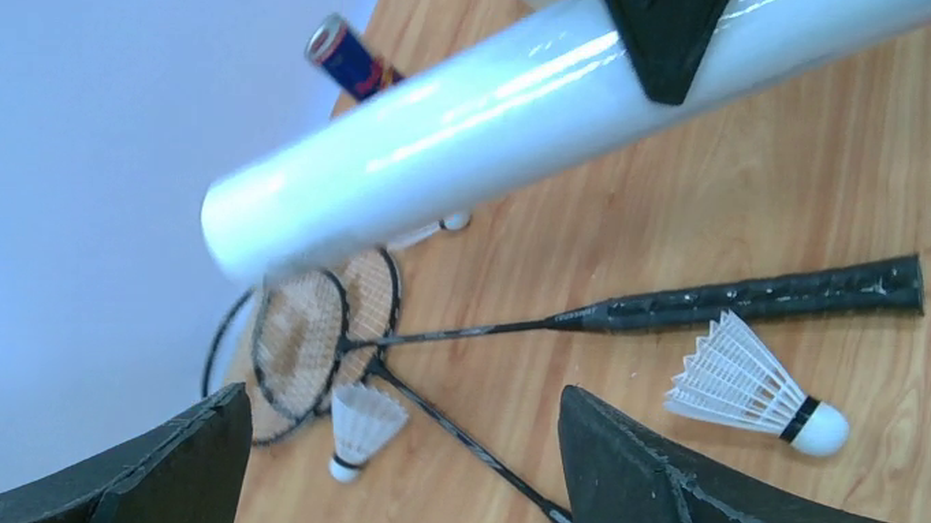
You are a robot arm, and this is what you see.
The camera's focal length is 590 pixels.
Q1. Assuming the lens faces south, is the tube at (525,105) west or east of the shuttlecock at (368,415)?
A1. west

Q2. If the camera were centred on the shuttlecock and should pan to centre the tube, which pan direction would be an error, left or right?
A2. left

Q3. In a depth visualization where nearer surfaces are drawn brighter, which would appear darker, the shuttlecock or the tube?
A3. the shuttlecock

